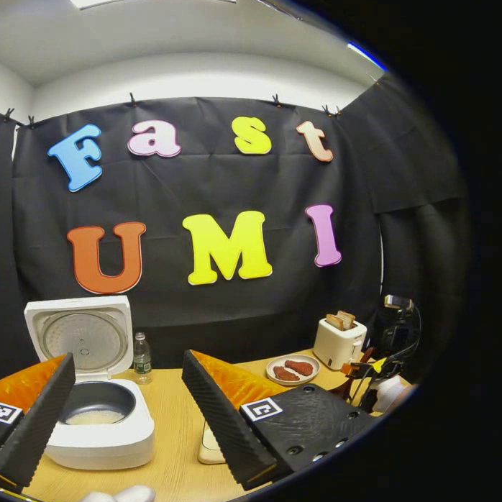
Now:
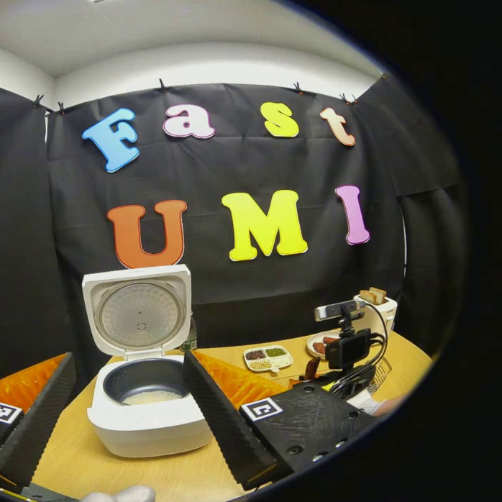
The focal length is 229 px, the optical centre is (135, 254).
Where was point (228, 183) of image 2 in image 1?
[191, 203]
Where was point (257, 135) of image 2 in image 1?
[226, 152]
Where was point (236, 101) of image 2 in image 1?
[207, 115]
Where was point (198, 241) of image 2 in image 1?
[156, 264]
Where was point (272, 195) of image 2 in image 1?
[236, 217]
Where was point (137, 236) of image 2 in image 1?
[95, 258]
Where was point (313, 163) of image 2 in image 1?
[284, 181]
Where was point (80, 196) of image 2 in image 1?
[42, 215]
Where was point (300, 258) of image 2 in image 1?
[263, 281]
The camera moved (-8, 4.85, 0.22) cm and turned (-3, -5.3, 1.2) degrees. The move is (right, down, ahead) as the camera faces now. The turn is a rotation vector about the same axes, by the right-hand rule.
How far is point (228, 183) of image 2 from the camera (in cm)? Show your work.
Match in image 1: (191, 203)
Lens distortion: too large to triangulate
Depth: about 79.5 cm
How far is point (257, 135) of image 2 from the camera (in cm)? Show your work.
Match in image 1: (226, 152)
Lens distortion: too large to triangulate
Depth: about 75.1 cm
